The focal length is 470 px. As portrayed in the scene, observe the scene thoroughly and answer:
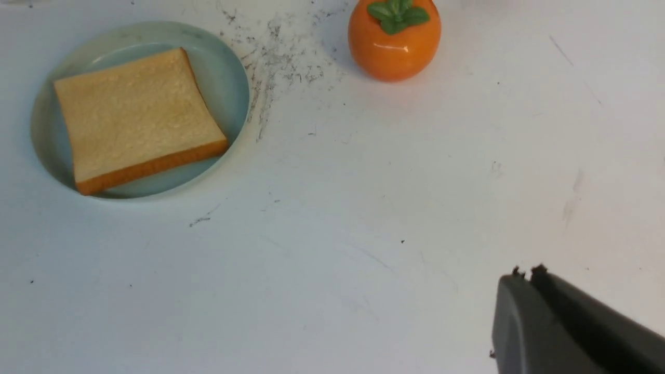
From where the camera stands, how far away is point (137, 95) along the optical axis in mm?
412

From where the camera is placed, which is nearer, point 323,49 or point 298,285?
point 298,285

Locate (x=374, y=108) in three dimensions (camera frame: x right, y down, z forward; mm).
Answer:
(30, -81, 440)

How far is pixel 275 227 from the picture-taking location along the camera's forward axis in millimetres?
388

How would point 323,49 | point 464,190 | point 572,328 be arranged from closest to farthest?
point 572,328
point 464,190
point 323,49

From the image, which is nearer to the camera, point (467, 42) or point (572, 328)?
point (572, 328)

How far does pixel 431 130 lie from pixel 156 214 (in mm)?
250

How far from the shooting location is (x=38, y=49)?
47.1 centimetres

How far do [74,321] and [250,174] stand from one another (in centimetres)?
17.4

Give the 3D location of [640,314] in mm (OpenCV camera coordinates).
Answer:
(223, 89, 354)

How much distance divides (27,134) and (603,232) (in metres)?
0.504

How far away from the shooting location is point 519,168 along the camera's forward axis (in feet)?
1.349

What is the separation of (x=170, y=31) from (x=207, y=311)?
0.276 m

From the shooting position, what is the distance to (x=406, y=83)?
0.452m

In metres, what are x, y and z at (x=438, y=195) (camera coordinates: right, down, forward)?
(0.082, -0.001, 0.400)

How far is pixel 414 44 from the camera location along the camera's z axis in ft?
1.325

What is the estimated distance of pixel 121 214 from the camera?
1.290 feet

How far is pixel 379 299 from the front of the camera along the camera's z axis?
1.184 feet

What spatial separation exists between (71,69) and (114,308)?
23.3 cm

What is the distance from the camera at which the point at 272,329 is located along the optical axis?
13.86 inches

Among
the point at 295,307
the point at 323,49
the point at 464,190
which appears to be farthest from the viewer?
the point at 323,49

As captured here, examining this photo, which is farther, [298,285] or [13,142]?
[13,142]

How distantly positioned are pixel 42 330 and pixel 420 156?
32.9 centimetres
